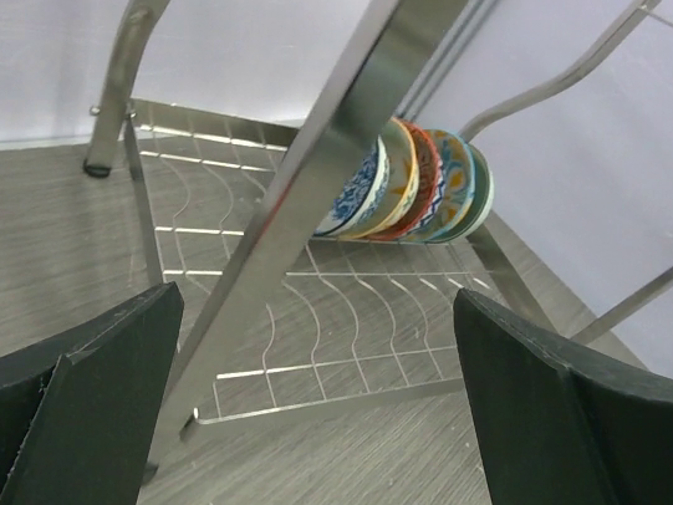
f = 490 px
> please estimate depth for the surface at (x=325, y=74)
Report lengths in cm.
Depth: 64.2 cm.
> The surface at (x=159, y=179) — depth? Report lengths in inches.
Somewhere near 18.0 in.
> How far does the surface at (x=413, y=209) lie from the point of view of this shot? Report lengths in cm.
Roughly 43.1 cm.
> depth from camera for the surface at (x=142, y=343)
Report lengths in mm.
117 mm or so.
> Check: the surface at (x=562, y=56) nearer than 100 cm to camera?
Yes.
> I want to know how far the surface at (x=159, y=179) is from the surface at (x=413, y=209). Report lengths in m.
Straight line: 0.239 m.
